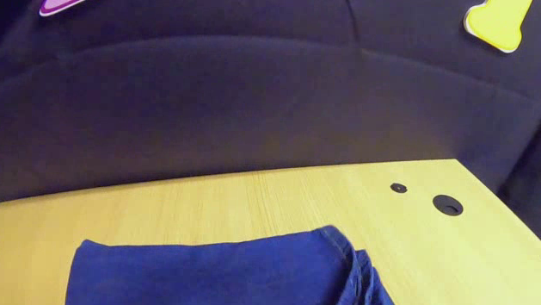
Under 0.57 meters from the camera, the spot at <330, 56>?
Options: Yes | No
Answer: Yes
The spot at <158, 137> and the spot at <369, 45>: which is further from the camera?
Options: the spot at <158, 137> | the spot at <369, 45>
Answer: the spot at <158, 137>
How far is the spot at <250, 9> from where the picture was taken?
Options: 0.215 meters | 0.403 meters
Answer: 0.215 meters
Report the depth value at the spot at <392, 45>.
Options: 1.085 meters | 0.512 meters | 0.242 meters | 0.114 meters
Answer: 0.242 meters
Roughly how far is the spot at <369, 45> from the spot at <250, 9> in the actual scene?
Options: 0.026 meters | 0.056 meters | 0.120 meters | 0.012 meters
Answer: 0.120 meters
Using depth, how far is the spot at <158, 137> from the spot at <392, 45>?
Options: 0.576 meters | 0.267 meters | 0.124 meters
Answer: 0.267 meters
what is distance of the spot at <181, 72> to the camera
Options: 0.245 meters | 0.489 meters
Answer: 0.245 meters
